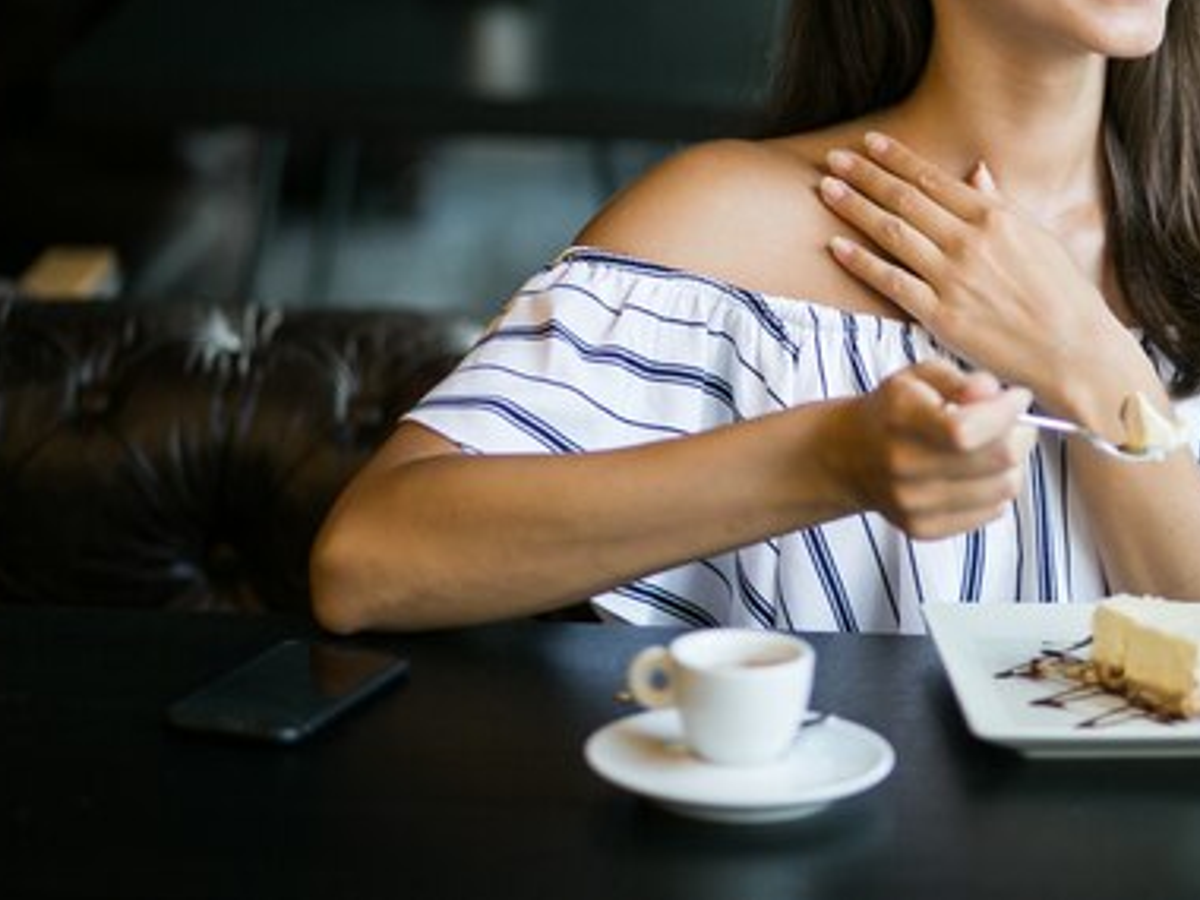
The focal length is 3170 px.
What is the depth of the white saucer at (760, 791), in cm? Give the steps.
Edge pixels: (585, 762), (894, 768)
Actual span across the view ≈ 15.5 cm
Span in the image = √((894 - 585)² + (768 - 762)²) = 309 px
Distance = focal length · actual span / span in the image = 3170 · 15.5 / 309 = 159.0 cm
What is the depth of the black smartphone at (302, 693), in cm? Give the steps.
Edge pixels: (167, 720), (407, 662)
Actual span across the view ≈ 13.5 cm
Span in the image = √((407 - 167)² + (720 - 662)²) = 247 px
Distance = focal length · actual span / span in the image = 3170 · 13.5 / 247 = 173.3 cm
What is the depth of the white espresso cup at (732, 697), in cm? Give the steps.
Edge pixels: (627, 688), (813, 688)
Actual span across the view ≈ 9.3 cm
Span in the image = 813 - 627 = 186 px
Distance = focal length · actual span / span in the image = 3170 · 9.3 / 186 = 158.5 cm
